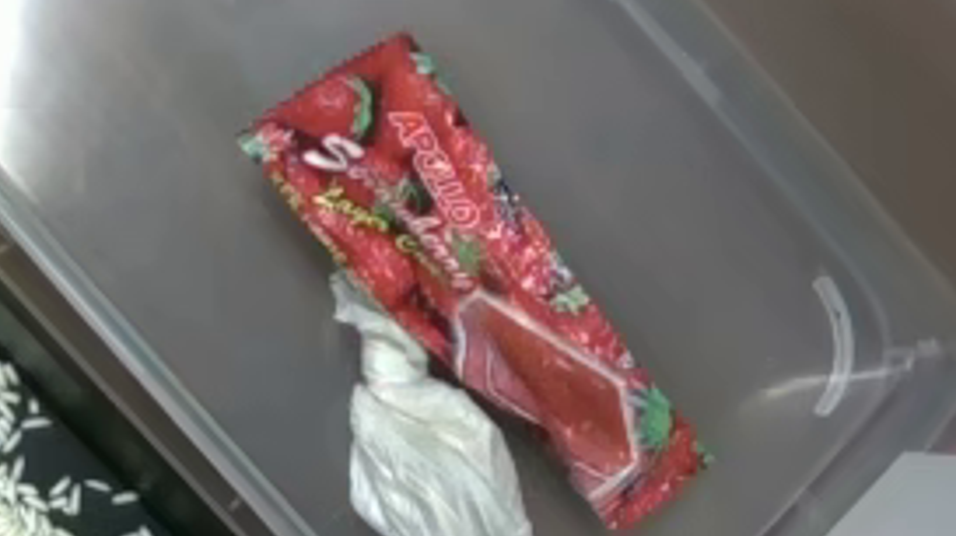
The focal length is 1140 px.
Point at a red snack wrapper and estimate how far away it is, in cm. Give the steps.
Position in the image: (372, 155)
Edge pixels: (317, 81), (659, 503)
Size in pixels = √((659 − 317)² + (503 − 81)²) = 543 px
Actual size ≈ 13.5 cm
Distance from the camera = focal length × actual size / size in pixels = 1140 × 13.5 / 543 = 28.3 cm
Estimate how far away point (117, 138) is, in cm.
28.9
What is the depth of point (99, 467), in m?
0.278
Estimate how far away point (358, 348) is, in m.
0.287
